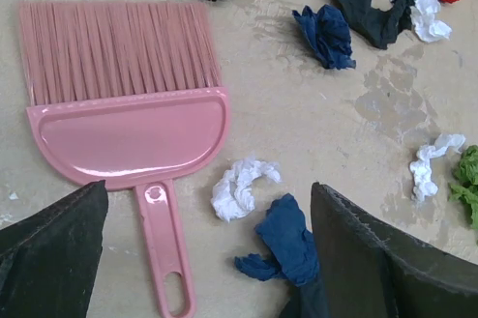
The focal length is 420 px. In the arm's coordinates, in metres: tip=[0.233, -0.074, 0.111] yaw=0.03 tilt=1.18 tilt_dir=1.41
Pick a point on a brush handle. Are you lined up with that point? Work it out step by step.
Brush handle: at (154, 193)
Going straight down, the gripper lands at: (139, 213)
Offset right in the image ≈ 0.008 m
Offset up in the image ≈ 0.012 m
Image right, in the arm's axes = (cos(yaw), sin(yaw)) = (cos(0.03), sin(0.03)) = (1.000, 0.030)
Image up, in the arm's axes = (-sin(yaw), cos(yaw)) = (-0.030, 1.000)
Move = offset right × image right + offset up × image up = 0.008 × (1.000, 0.030) + 0.012 × (-0.030, 1.000) = (0.008, 0.012) m
Target = tip + move = (0.233, -0.074) + (0.008, 0.012) = (0.241, -0.062) m
Distance to move = √(0.008² + 0.012²) = 0.014 m
Lined up (within 0.02 m)? 0.014 < 0.02, so yes
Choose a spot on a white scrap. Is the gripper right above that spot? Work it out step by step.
White scrap: at (234, 203)
Going straight down, the gripper lands at: (139, 213)
Offset right in the image ≈ 0.056 m
Offset up in the image ≈ 0.008 m
Image right, in the arm's axes = (cos(yaw), sin(yaw)) = (cos(0.03), sin(0.03)) = (1.000, 0.030)
Image up, in the arm's axes = (-sin(yaw), cos(yaw)) = (-0.030, 1.000)
Move = offset right × image right + offset up × image up = 0.056 × (1.000, 0.030) + 0.008 × (-0.030, 1.000) = (0.056, 0.010) m
Target = tip + move = (0.233, -0.074) + (0.056, 0.010) = (0.289, -0.064) m
Distance to move = √(0.056² + 0.010²) = 0.057 m
Lined up (within 0.02 m)? 0.057 ≥ 0.02, so no
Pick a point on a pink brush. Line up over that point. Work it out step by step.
Pink brush: at (129, 113)
Going straight down, the gripper lands at: (139, 213)
Offset right in the image ≈ -0.010 m
Offset up in the image ≈ 0.059 m
Image right, in the arm's axes = (cos(yaw), sin(yaw)) = (cos(0.03), sin(0.03)) = (1.000, 0.030)
Image up, in the arm's axes = (-sin(yaw), cos(yaw)) = (-0.030, 1.000)
Move = offset right × image right + offset up × image up = -0.010 × (1.000, 0.030) + 0.059 × (-0.030, 1.000) = (-0.012, 0.059) m
Target = tip + move = (0.233, -0.074) + (-0.012, 0.059) = (0.221, -0.015) m
Distance to move = √((-0.012)² + 0.059²) = 0.060 m
Lined up already (within 0.02 m)? 0.060 ≥ 0.02, so no
